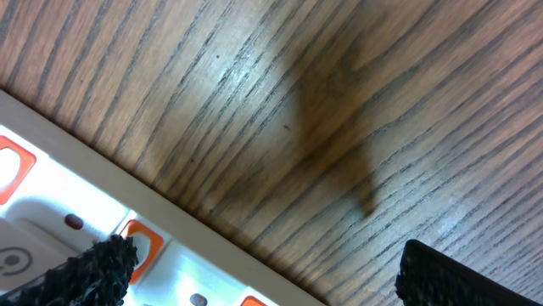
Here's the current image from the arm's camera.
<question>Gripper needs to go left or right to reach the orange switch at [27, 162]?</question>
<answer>Left</answer>
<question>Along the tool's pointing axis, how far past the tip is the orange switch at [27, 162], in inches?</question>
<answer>0.5 inches</answer>
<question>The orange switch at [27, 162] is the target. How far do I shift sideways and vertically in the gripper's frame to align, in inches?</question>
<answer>Left 3.4 inches; up 1.1 inches</answer>
